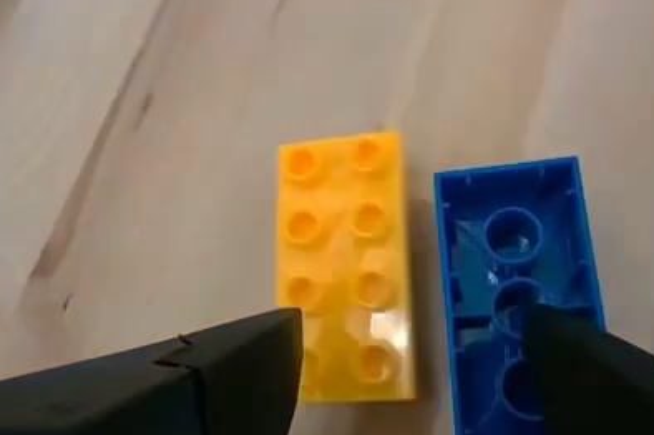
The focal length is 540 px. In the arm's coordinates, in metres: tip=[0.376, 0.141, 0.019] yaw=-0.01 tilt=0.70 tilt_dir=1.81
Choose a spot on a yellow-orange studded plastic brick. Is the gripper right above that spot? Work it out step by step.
Yellow-orange studded plastic brick: at (346, 266)
Going straight down, the gripper lands at: (418, 336)
Offset right in the image ≈ -0.016 m
Offset up in the image ≈ 0.017 m
Image right, in the arm's axes = (cos(yaw), sin(yaw)) = (cos(-0.01), sin(-0.01)) = (1.000, -0.010)
Image up, in the arm's axes = (-sin(yaw), cos(yaw)) = (0.010, 1.000)
Move = offset right * image right + offset up * image up = -0.016 * (1.000, -0.010) + 0.017 * (0.010, 1.000) = (-0.016, 0.017) m
New position = tip + move = (0.376, 0.141) + (-0.016, 0.017) = (0.360, 0.158) m
Length of the move = sqrt((-0.016)^2 + 0.017^2) = 0.023 m
Lined up (within 0.02 m)? 0.023 >= 0.02, so no
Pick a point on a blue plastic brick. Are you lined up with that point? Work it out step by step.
Blue plastic brick: at (512, 314)
Going straight down, the gripper lands at: (418, 336)
Offset right in the image ≈ 0.020 m
Offset up in the image ≈ 0.004 m
Image right, in the arm's axes = (cos(yaw), sin(yaw)) = (cos(-0.01), sin(-0.01)) = (1.000, -0.010)
Image up, in the arm's axes = (-sin(yaw), cos(yaw)) = (0.010, 1.000)
Move = offset right * image right + offset up * image up = 0.020 * (1.000, -0.010) + 0.004 * (0.010, 1.000) = (0.020, 0.004) m
New position = tip + move = (0.376, 0.141) + (0.020, 0.004) = (0.396, 0.145) m
Length of the move = sqrt(0.020^2 + 0.004^2) = 0.02040 m
Lined up (within 0.02 m)? 0.02040 >= 0.02, so no
